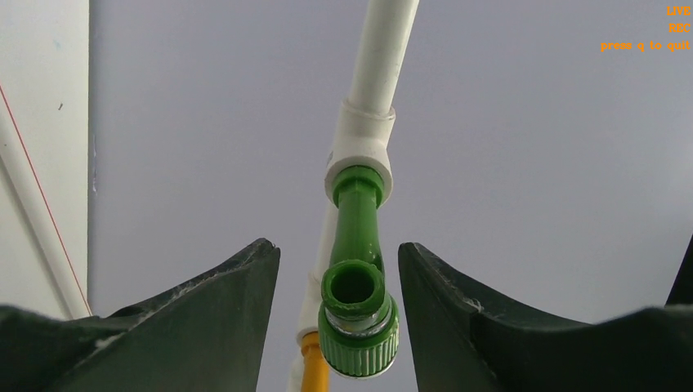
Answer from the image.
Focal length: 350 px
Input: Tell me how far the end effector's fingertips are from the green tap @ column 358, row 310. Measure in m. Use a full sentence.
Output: The gap between the jaw tips and the green tap @ column 358, row 310 is about 0.042 m.
